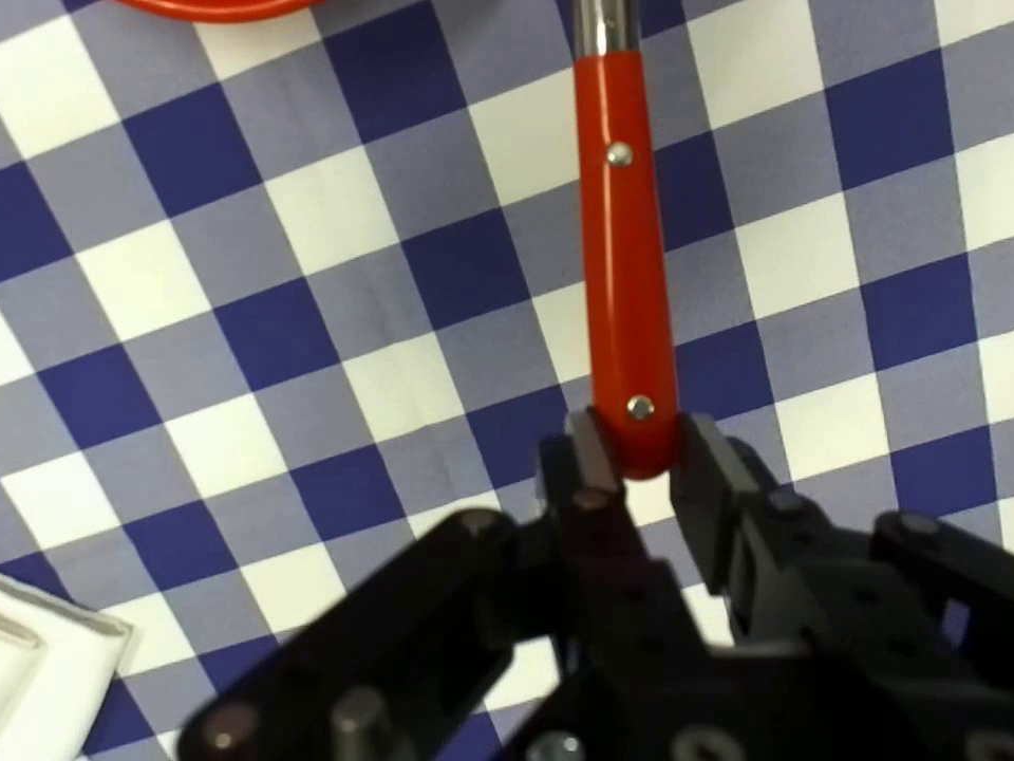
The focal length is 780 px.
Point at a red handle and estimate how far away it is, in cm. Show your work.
Position in the image: (622, 265)
Opposite edges: (611, 52), (640, 478)
Span in the image = sqrt((640 - 611)^2 + (478 - 52)^2) = 427 px
Real span ≈ 9.0 cm
Distance = focal length * real span / span in the image = 780 * 9.0 / 427 = 16.4 cm
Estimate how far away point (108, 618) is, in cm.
38.8
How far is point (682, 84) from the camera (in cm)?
29.6
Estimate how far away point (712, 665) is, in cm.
8.6
